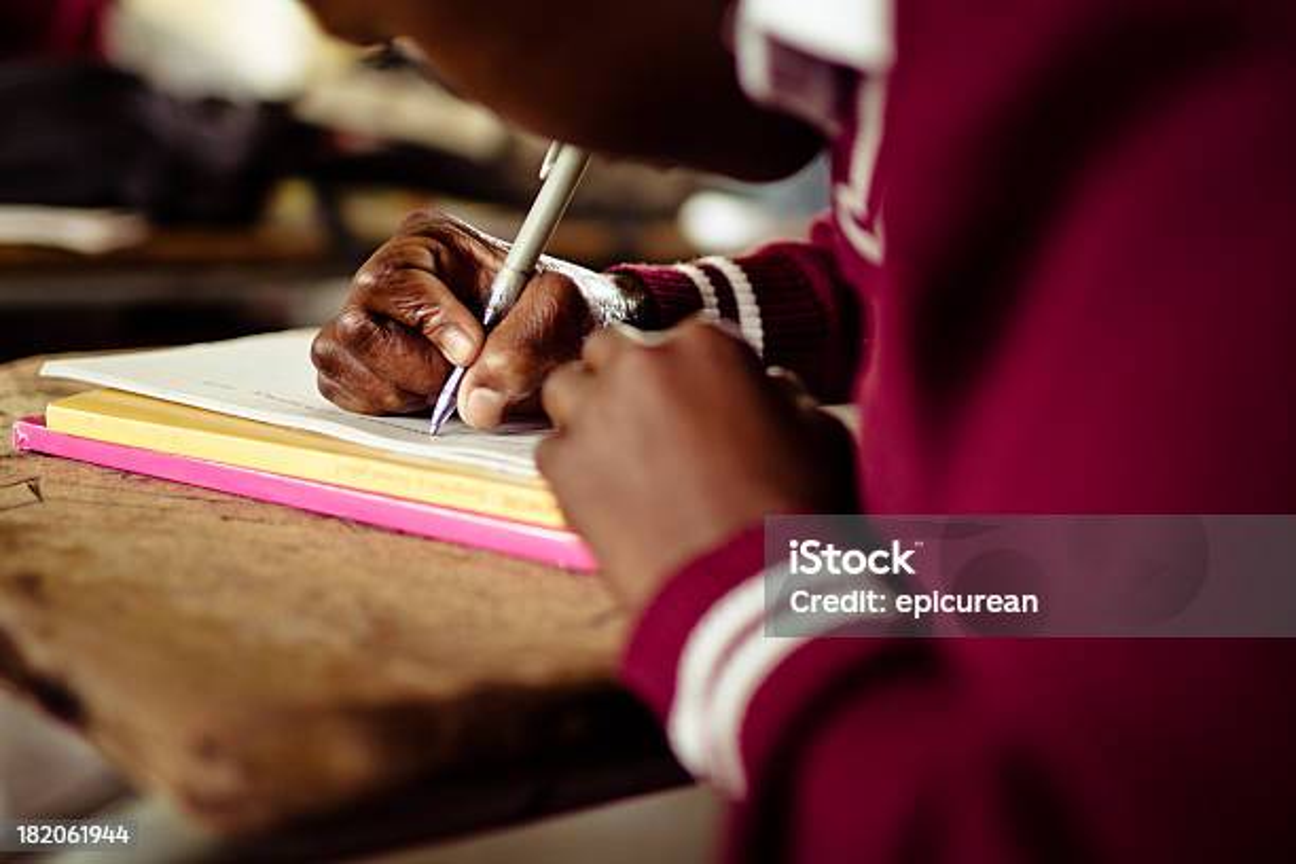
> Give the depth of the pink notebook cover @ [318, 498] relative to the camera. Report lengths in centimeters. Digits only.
87.7
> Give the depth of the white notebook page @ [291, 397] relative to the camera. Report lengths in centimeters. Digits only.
97.4
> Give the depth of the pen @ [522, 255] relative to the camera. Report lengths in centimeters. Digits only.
97.9
